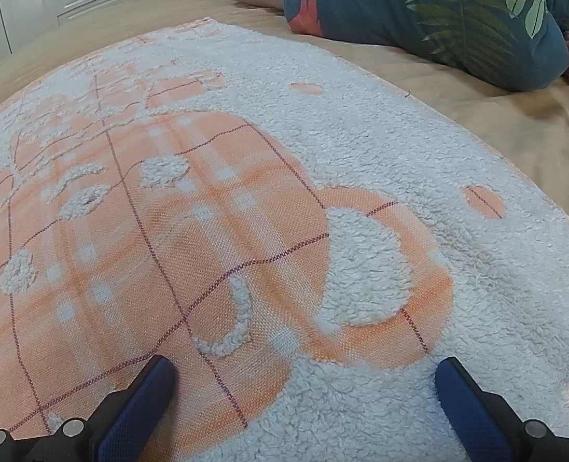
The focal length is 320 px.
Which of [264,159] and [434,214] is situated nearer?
[434,214]

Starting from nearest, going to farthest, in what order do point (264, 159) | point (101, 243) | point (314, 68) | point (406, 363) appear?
1. point (406, 363)
2. point (101, 243)
3. point (264, 159)
4. point (314, 68)

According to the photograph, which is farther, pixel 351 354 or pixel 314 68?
pixel 314 68

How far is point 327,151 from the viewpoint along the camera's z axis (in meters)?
0.15

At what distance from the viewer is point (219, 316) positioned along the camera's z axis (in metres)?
0.09

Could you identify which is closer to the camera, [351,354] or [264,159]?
[351,354]

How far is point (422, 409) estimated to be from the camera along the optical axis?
73 mm

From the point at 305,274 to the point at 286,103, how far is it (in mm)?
118

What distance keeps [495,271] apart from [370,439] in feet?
0.26

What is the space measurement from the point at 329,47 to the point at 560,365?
30.1cm

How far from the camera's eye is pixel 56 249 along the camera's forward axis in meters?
0.11

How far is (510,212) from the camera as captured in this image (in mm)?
124

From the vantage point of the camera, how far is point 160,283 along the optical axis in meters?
0.10

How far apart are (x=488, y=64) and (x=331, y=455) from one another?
340 millimetres

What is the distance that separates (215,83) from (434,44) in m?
0.22

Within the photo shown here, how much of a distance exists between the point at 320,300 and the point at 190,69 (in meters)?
0.22

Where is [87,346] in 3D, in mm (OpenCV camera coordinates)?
(-67, 36, 86)

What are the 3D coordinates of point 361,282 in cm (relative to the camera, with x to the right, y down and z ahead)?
(2.5, 1.7, 10.1)

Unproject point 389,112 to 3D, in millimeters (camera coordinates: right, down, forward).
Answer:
(62, -73, 176)

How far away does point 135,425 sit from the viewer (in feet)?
0.21

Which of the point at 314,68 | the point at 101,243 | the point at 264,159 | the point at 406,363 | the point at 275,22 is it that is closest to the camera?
the point at 406,363

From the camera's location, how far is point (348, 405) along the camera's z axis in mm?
76

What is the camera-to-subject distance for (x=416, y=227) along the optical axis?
11.7 centimetres
